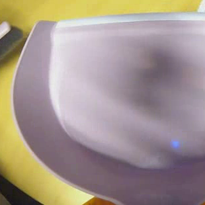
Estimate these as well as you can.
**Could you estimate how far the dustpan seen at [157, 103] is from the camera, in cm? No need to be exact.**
16

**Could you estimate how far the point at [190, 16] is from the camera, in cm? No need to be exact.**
14

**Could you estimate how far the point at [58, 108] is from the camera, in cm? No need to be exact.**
17

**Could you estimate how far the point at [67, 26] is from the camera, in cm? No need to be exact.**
17

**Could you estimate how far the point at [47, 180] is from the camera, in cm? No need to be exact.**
38

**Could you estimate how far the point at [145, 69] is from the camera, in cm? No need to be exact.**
16

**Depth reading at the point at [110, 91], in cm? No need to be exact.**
17

